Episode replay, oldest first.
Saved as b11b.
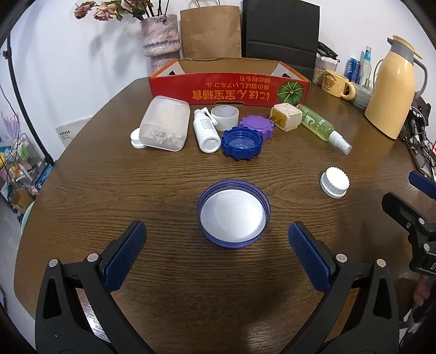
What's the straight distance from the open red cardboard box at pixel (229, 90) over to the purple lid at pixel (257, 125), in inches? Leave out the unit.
4.5
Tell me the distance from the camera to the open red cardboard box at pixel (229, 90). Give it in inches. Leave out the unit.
11.7
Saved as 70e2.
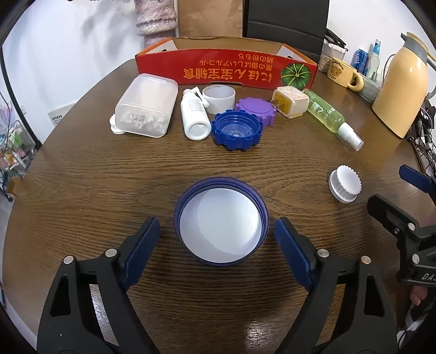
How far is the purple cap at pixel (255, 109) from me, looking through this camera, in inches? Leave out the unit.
7.5
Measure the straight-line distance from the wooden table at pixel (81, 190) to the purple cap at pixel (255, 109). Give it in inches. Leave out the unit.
8.8
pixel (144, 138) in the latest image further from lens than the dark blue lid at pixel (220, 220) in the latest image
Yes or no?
yes
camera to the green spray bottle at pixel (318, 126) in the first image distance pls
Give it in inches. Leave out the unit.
9.2
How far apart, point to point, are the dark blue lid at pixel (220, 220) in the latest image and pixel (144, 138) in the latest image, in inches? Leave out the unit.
5.2
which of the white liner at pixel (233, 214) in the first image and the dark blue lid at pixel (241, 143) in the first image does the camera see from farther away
dark blue lid
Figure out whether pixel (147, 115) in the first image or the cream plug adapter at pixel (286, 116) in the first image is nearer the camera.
pixel (147, 115) in the first image
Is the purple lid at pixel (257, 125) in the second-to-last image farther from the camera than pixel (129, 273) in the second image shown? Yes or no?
yes
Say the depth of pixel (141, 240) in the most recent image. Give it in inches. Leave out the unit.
3.2
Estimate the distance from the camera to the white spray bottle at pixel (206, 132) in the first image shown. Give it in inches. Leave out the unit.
8.1
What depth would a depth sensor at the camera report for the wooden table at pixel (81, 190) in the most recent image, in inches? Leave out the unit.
5.4
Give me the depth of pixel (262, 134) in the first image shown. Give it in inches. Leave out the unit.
9.0
